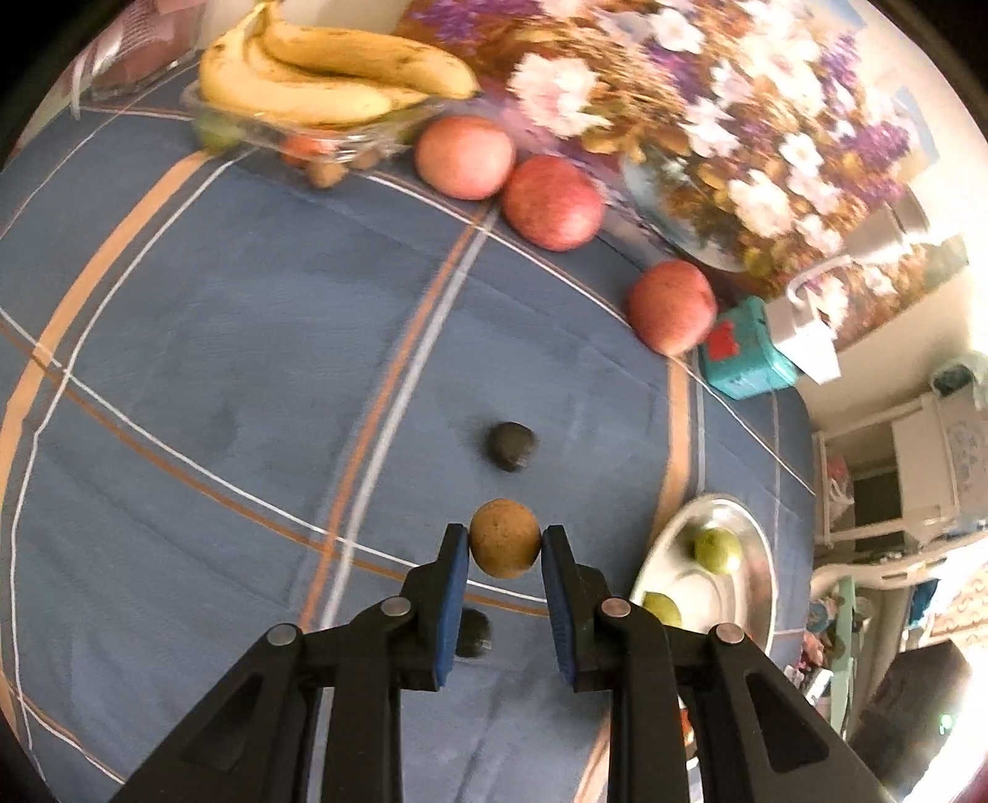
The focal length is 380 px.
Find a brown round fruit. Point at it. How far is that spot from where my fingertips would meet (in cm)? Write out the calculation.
Where the fingertips would meet: at (498, 531), depth ≈ 13.1 cm
Brown round fruit: at (506, 539), depth ≈ 11.1 cm
Forward = object depth - fingertip depth = 11.1 - 13.1 = -2.0 cm
Right of the fingertips ≈ 0.2 cm
Down from the fingertips ≈ -0.3 cm
Straight-line distance = √(forward² + right² + down²) = √((-2.0)² + 0.2² + (-0.3)²) = 2.0 cm
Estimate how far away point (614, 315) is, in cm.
28.9
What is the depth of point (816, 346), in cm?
25.4
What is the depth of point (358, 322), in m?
0.19
